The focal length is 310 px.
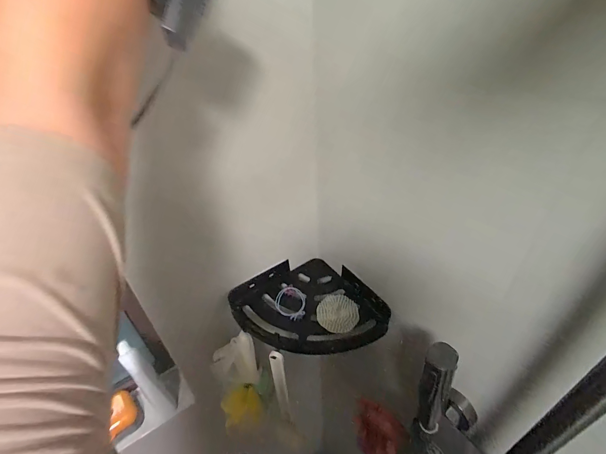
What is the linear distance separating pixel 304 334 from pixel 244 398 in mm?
218

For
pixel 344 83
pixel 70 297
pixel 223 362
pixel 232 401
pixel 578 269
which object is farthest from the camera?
pixel 232 401

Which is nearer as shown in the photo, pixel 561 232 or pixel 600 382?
pixel 600 382

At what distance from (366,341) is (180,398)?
0.44 meters

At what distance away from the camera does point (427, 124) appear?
1.165ft

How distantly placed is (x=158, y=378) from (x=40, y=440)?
613 millimetres

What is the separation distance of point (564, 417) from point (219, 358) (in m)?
0.47

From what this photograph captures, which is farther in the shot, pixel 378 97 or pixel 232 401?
pixel 232 401

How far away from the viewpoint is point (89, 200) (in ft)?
0.58

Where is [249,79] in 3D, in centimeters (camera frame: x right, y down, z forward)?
(-7.4, -20.5, 42.6)

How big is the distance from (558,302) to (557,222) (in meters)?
0.08

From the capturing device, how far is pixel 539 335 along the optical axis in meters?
0.32

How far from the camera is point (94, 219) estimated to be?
0.580ft

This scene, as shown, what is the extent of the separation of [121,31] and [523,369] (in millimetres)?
495

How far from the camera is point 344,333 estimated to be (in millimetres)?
519

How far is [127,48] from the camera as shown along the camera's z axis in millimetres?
207

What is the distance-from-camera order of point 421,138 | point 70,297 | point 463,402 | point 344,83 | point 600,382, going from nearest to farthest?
1. point 70,297
2. point 600,382
3. point 421,138
4. point 344,83
5. point 463,402

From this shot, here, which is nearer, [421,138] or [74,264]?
[74,264]

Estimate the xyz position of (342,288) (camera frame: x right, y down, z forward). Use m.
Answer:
(0.077, 0.120, 0.599)

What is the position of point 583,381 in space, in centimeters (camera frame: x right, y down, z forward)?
(22.6, 12.5, 24.7)

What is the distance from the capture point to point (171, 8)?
0.758 ft

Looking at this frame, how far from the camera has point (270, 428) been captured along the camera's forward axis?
629 mm

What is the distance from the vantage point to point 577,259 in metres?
0.26
